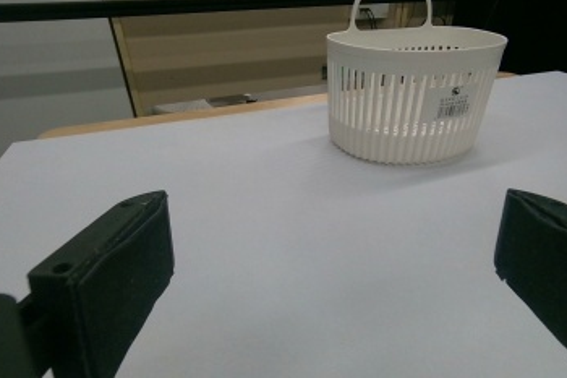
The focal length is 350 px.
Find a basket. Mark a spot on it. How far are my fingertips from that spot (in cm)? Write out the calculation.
Where the fingertips would meet: at (325, 206), depth ≈ 11.4 cm
Basket: at (413, 93), depth ≈ 27.9 cm
Ahead = object depth - fingertip depth = 27.9 - 11.4 = 16.5 cm
Right of the fingertips ≈ 8.4 cm
Down from the fingertips ≈ -7.9 cm
Distance = sqrt(ahead^2 + right^2 + down^2) = sqrt(16.5^2 + 8.4^2 + (-7.9)^2) = 20.1 cm
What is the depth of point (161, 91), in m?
1.39
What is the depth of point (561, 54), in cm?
130.8
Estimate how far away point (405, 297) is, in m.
0.19
